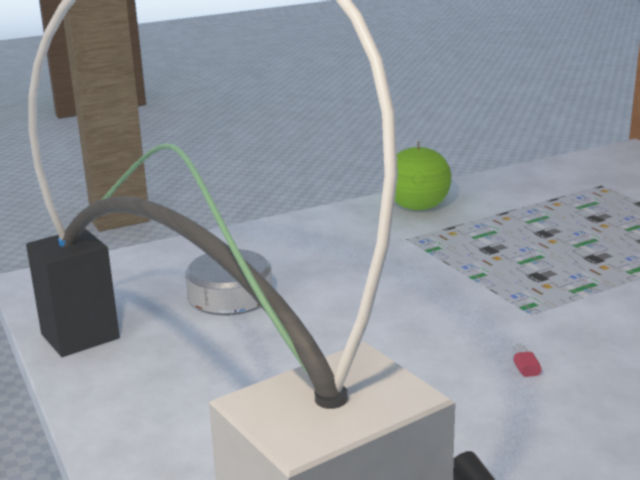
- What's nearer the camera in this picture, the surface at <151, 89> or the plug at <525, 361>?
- The plug at <525, 361> is in front.
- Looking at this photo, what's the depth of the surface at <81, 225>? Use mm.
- Around 841 millimetres.
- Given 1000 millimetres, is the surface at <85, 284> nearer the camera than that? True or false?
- True
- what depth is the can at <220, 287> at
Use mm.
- About 918 millimetres from the camera.
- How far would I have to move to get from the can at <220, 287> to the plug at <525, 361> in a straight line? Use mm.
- Around 292 millimetres, point to point.
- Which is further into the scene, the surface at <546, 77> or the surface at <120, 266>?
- The surface at <546, 77> is the farther one.
